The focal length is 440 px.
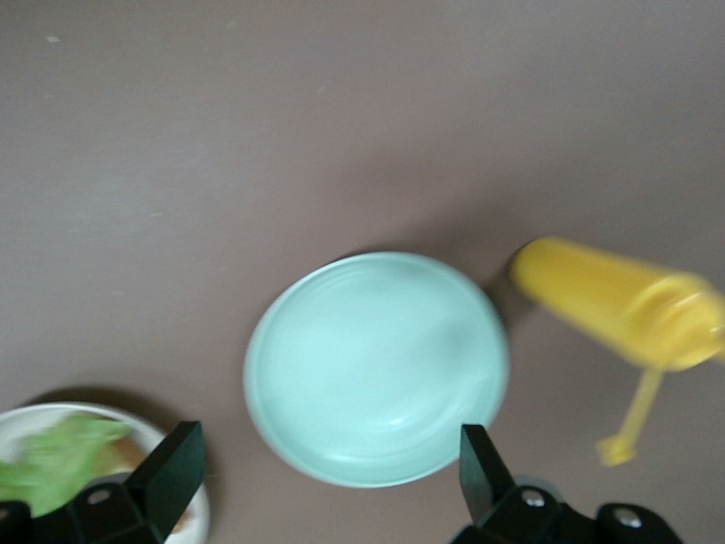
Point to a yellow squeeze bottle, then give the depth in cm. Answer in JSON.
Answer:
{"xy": [619, 300], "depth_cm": 23.2}

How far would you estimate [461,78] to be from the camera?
0.313 m

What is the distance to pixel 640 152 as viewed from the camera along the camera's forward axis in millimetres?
335

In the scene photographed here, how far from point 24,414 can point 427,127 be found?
0.372 metres

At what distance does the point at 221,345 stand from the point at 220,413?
0.062m

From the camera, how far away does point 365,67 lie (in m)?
0.307

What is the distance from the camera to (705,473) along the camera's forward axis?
42.5 centimetres

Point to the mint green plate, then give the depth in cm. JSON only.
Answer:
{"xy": [374, 368], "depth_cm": 36.0}

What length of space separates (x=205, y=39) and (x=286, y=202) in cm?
12.1

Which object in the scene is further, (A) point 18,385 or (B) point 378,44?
(A) point 18,385

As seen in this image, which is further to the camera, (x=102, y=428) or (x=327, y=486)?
(x=327, y=486)

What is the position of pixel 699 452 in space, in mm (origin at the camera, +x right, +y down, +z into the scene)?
(321, 172, 418)

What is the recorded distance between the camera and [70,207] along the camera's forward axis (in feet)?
1.036

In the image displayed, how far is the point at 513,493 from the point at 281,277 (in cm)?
26.0

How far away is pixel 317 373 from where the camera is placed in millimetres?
356

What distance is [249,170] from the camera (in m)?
0.319

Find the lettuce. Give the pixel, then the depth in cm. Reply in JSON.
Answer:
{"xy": [50, 465], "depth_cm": 32.5}

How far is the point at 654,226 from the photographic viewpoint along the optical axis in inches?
13.83

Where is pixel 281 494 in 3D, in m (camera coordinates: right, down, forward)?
(-0.076, 0.199, 0.392)

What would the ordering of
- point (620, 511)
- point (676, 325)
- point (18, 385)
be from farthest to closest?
point (18, 385)
point (676, 325)
point (620, 511)
